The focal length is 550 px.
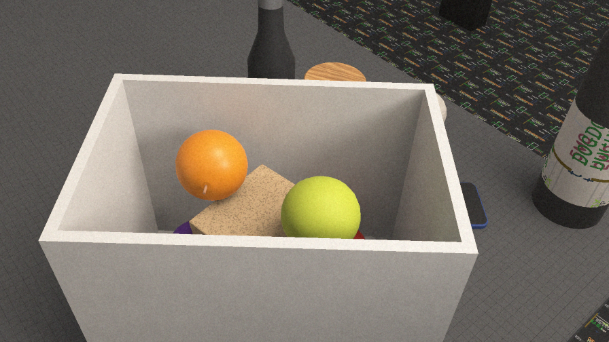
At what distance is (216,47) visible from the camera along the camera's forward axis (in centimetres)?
96.5

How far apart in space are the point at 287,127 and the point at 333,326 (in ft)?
0.661

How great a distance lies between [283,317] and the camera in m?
0.441

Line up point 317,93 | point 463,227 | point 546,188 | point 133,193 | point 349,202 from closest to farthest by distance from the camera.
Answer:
1. point 463,227
2. point 349,202
3. point 317,93
4. point 133,193
5. point 546,188

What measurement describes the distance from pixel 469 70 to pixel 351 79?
6.291 ft

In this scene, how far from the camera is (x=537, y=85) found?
242.0 centimetres

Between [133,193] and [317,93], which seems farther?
[133,193]

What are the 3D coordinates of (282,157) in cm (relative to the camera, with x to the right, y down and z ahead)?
(-2.3, -1.4, 57.9)

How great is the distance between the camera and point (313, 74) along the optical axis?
0.730 metres

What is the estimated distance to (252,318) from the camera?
442 mm

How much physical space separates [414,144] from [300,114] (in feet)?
0.388

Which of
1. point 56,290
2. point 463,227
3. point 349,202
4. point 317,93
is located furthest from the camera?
point 56,290

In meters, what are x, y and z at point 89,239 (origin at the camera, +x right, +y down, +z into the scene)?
(-0.147, 0.047, 0.379)

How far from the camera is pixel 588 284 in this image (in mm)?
630

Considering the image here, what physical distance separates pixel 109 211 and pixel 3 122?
0.425 m

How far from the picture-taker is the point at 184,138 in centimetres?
56.2

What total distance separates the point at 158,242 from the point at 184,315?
0.295 ft

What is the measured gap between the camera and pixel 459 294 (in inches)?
16.31

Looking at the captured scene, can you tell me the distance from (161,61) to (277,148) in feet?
1.467

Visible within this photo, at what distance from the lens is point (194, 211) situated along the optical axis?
0.639 m

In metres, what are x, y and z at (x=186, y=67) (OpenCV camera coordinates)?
(-0.195, -0.172, 0.919)

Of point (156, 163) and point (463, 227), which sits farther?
point (156, 163)
